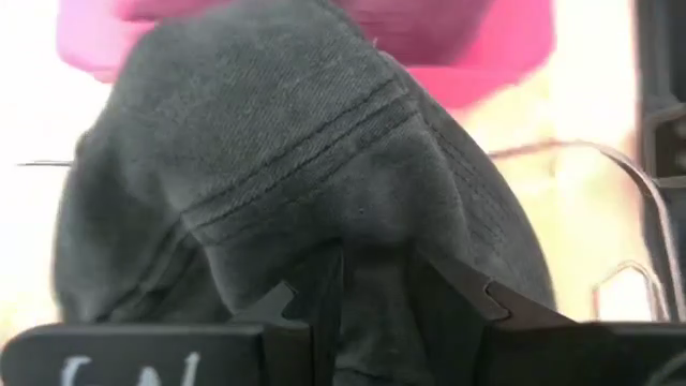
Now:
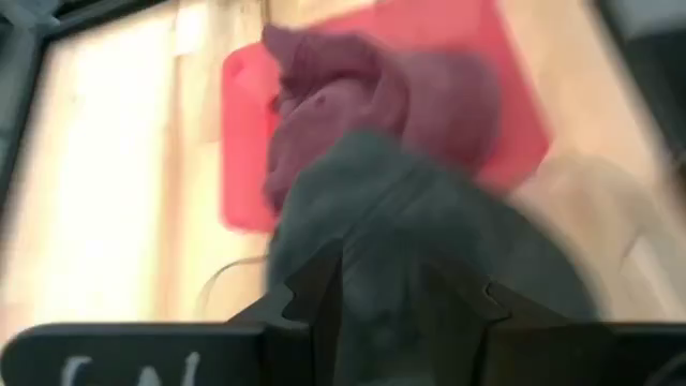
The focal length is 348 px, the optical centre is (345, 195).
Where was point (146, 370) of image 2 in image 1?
on the gripper
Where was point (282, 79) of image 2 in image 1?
out of view
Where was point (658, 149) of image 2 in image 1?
[638, 97]
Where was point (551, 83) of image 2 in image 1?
out of view
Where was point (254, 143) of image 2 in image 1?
out of view
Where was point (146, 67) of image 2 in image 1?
out of view
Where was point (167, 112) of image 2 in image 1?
out of view
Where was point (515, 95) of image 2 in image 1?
out of view
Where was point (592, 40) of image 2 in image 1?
out of view
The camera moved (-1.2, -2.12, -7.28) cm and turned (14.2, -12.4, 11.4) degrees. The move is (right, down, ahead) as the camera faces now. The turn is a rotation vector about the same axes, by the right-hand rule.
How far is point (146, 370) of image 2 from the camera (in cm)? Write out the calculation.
In image 1: it moves with the camera, so can't triangulate
Estimated depth ≈ 3.5 cm
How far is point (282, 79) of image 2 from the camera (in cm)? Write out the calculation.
In image 1: out of view, so can't triangulate
Estimated depth ≈ 33.4 cm
